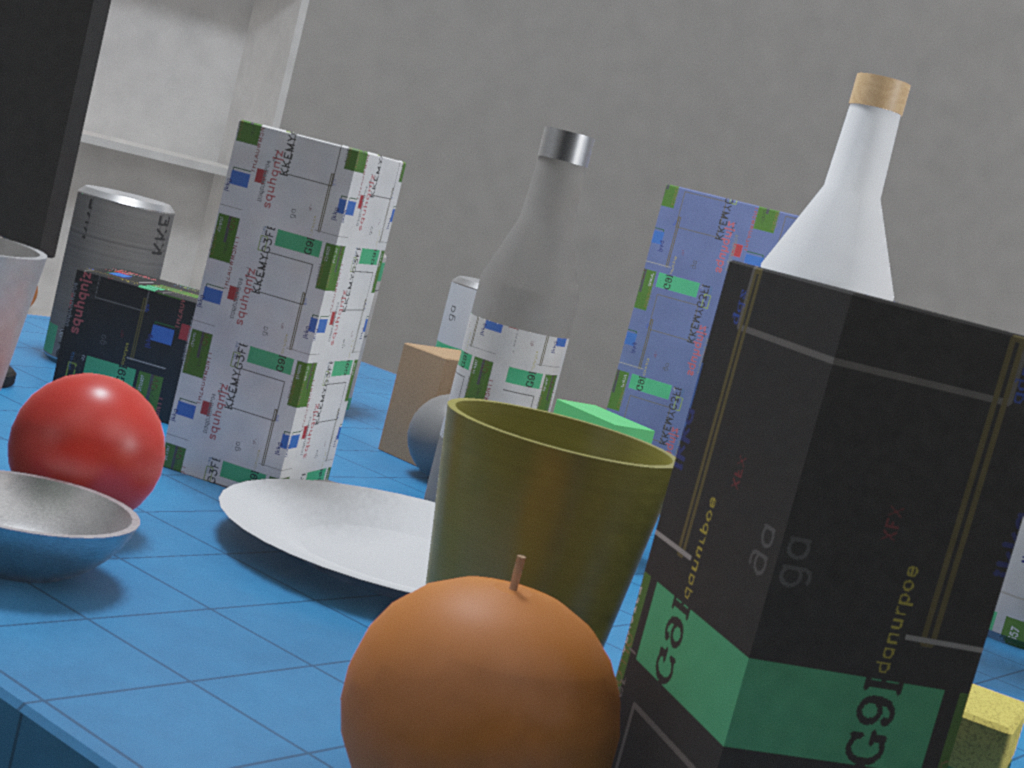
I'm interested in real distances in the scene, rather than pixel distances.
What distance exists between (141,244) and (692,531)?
2.166ft

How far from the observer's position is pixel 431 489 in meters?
0.890

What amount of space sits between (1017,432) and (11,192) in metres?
0.503

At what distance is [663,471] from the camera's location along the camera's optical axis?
54.3cm

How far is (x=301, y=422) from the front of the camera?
31.44 inches

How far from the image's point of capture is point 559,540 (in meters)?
0.531

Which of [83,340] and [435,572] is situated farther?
[83,340]

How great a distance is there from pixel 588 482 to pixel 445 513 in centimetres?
5.9

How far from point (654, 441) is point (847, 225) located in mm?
347

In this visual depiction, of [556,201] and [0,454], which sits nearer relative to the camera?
[0,454]

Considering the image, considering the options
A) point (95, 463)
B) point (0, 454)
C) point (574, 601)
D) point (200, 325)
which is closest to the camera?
point (574, 601)

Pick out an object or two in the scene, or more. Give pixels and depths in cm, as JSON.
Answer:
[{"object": "ball", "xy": [90, 437], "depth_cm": 63.1}]

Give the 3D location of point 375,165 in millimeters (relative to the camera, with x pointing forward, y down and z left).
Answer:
(796, -115, 72)

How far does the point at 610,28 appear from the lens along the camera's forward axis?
404.2 centimetres

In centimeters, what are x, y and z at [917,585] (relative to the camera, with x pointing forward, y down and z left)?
(41.4, 5.5, -11.1)

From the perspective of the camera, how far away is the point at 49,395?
642mm

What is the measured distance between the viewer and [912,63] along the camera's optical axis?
180.38 inches

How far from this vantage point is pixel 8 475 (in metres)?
0.618
